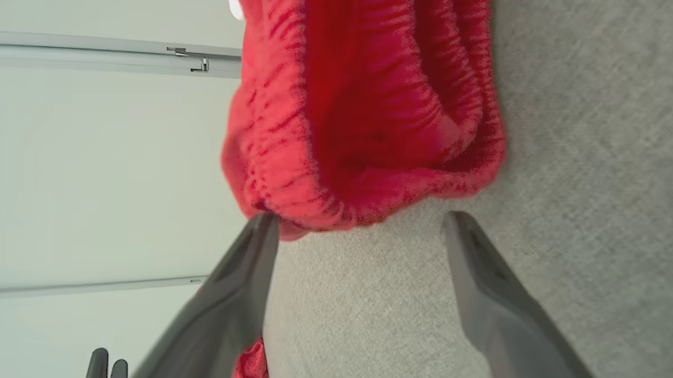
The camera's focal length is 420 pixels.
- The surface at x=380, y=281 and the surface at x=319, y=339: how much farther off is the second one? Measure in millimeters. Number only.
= 105
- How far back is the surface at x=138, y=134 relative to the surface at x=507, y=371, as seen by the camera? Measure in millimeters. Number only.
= 820
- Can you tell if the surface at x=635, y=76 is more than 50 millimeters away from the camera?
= yes
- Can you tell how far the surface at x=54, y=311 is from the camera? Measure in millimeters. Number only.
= 1189
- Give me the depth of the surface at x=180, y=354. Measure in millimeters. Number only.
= 67
